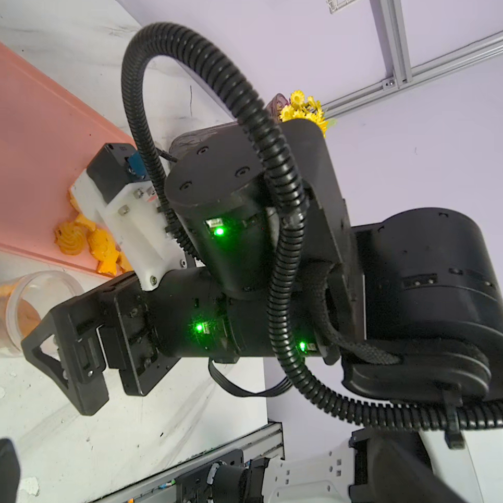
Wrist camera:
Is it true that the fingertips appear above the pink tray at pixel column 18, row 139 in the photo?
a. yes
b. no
b. no
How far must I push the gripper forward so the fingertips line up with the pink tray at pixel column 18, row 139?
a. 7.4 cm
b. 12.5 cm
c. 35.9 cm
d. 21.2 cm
c. 35.9 cm
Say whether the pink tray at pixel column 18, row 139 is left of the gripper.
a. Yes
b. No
a. Yes
